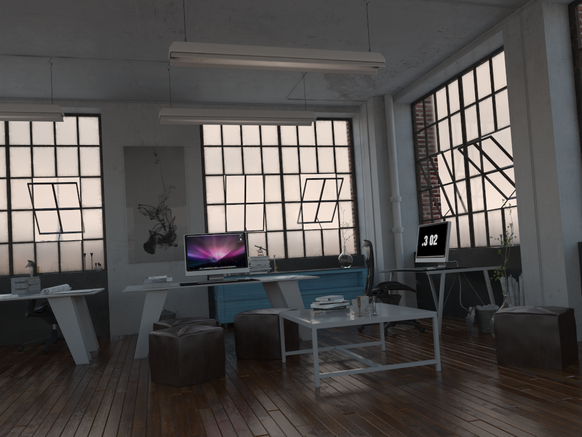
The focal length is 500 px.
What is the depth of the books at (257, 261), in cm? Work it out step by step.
Endpoints: (248, 261), (269, 261)
Real size ≈ 31.1 cm
Size in the image = 269 − 248 = 21 px
Distance from the camera = focal length × real size ÷ size in the image = 500 × 31.1 ÷ 21 = 740.5 cm
